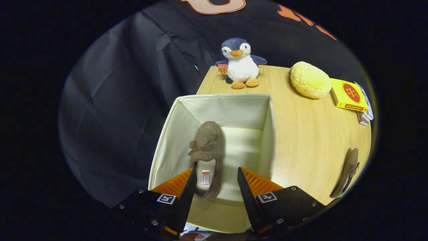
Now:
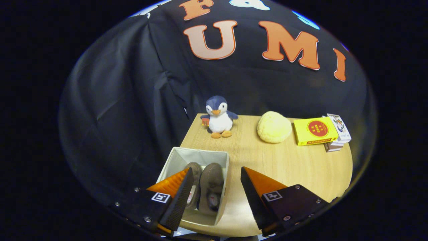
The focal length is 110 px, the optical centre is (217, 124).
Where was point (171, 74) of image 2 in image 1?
[174, 34]
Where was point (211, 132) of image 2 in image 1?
[231, 81]
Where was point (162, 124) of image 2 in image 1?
[171, 86]
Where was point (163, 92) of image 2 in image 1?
[167, 52]
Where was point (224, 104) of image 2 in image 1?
[247, 45]
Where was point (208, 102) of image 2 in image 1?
[224, 44]
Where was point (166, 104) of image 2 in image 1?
[172, 64]
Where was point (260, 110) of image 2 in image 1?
[287, 63]
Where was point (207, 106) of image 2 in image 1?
[224, 48]
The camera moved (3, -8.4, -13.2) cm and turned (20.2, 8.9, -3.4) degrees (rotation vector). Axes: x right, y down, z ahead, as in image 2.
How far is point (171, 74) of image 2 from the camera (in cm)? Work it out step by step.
Same point in image 1: (174, 34)
Lens distortion: too large to triangulate
Depth by eye: about 72.5 cm
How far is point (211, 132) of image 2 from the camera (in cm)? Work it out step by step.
Same point in image 1: (231, 81)
Lens distortion: too large to triangulate
Depth by eye: about 61.2 cm
